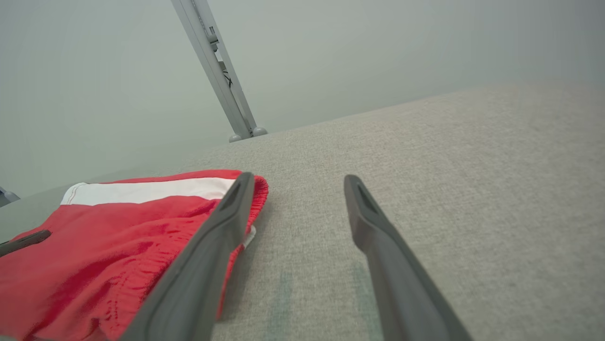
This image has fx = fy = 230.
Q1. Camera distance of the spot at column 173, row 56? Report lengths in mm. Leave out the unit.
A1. 526

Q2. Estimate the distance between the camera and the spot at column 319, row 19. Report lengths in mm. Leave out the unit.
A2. 488

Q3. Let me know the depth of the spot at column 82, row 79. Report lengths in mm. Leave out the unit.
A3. 556

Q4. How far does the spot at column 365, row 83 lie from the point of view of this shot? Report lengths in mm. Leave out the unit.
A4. 561

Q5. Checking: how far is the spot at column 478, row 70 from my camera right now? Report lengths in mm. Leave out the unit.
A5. 530

